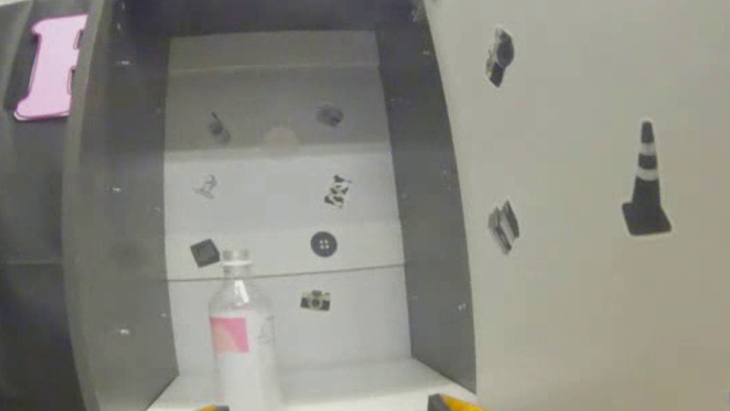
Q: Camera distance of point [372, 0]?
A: 61.3 cm from the camera.
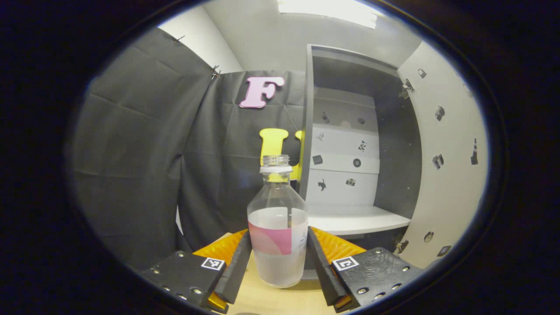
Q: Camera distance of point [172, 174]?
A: 78.5 cm from the camera.
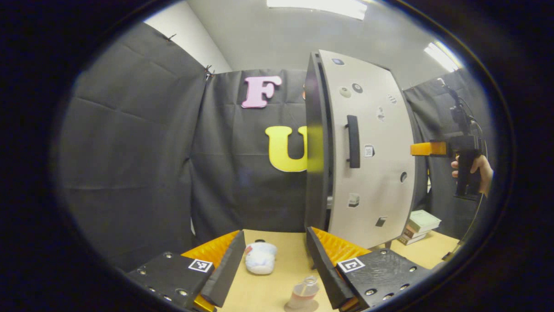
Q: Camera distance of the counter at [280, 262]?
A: 52.7 cm from the camera.
